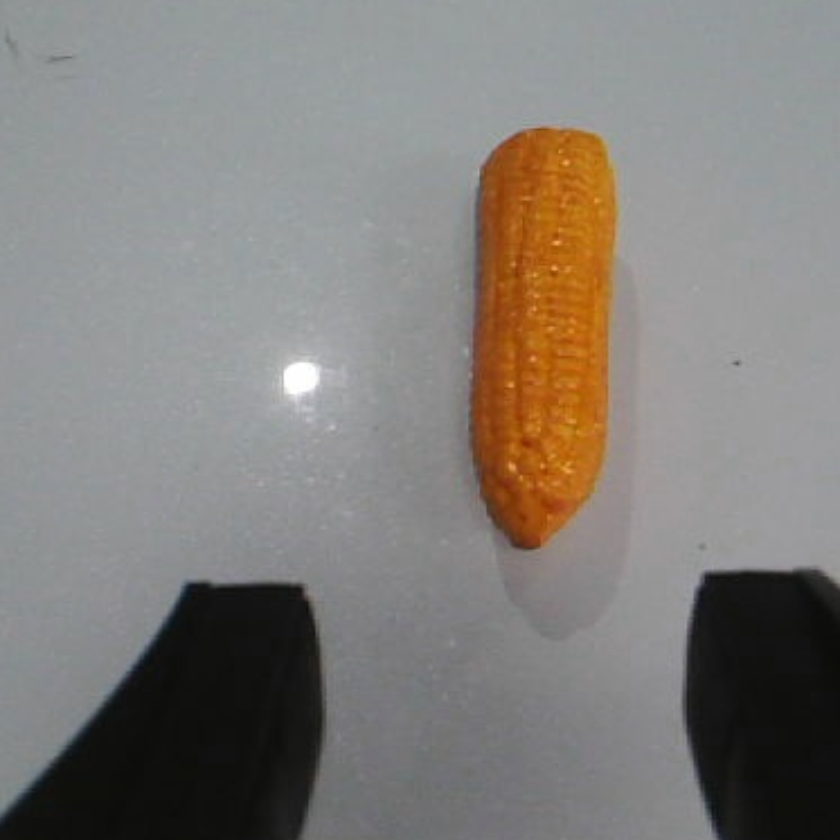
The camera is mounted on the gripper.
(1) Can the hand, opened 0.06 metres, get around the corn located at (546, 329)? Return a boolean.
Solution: True
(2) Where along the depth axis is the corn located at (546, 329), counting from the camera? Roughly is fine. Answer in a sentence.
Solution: In this image, the depth of the corn located at (546, 329) is roughly 0.31 metres.
